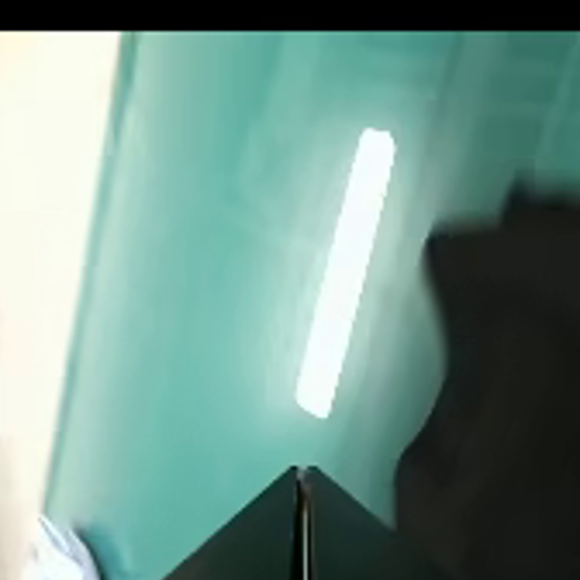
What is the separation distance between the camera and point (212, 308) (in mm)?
413

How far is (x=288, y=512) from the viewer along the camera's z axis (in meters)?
0.136

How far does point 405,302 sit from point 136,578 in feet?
0.869

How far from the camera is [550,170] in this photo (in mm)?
261

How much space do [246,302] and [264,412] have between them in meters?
0.056

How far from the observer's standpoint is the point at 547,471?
9.42 inches

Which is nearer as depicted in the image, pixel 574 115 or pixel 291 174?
pixel 574 115

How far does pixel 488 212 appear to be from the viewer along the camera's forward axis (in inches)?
10.94

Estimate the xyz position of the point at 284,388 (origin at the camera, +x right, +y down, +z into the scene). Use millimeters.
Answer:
(-2, 45, 360)

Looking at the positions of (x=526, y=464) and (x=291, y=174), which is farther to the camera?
(x=291, y=174)

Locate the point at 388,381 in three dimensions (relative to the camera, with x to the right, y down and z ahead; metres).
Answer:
(0.038, 0.036, 0.308)

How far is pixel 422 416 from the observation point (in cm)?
29.1

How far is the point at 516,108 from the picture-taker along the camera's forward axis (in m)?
0.275

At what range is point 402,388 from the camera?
0.302 metres

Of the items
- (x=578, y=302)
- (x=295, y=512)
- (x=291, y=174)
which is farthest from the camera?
(x=291, y=174)

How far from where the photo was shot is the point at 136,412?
1.548ft

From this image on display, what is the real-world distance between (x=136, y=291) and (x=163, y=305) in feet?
0.114

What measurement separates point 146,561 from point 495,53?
0.331 metres

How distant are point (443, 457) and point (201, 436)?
0.175 metres

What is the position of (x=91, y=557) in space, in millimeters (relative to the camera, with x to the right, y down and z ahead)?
(-131, 176, 505)

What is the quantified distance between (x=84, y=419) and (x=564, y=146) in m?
0.379

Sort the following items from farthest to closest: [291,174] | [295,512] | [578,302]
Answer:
1. [291,174]
2. [578,302]
3. [295,512]

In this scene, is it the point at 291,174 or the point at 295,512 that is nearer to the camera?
the point at 295,512
